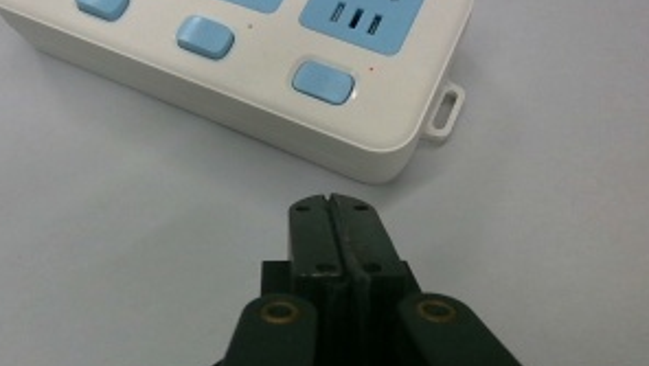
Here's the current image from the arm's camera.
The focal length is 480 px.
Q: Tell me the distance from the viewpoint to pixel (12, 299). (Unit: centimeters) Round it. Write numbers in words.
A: Fifteen centimetres.
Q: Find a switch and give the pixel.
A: (323, 79)
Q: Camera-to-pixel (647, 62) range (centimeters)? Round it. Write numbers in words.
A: Eighteen centimetres.
